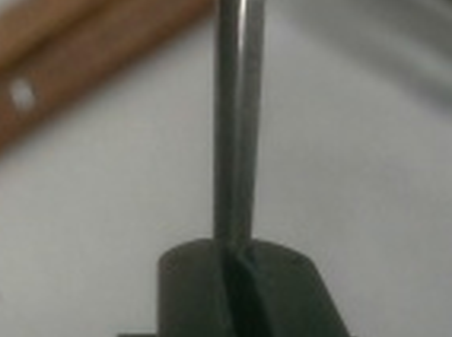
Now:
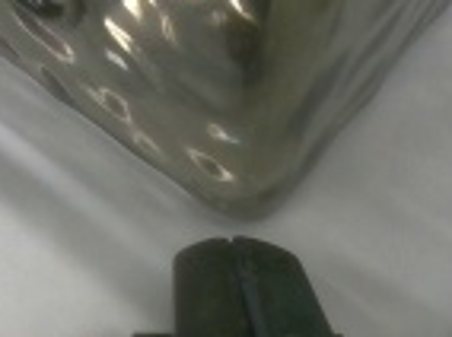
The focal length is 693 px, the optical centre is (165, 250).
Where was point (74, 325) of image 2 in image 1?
out of view
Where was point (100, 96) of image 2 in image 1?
out of view
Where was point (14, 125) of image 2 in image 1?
out of view
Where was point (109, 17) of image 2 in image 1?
out of view
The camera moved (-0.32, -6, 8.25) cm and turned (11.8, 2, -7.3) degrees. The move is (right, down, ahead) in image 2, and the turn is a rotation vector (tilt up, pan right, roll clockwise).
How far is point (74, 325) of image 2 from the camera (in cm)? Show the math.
In image 1: out of view, so can't triangulate
Estimated depth ≈ 12.2 cm
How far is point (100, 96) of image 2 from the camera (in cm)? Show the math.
In image 1: out of view, so can't triangulate
Estimated depth ≈ 11.6 cm
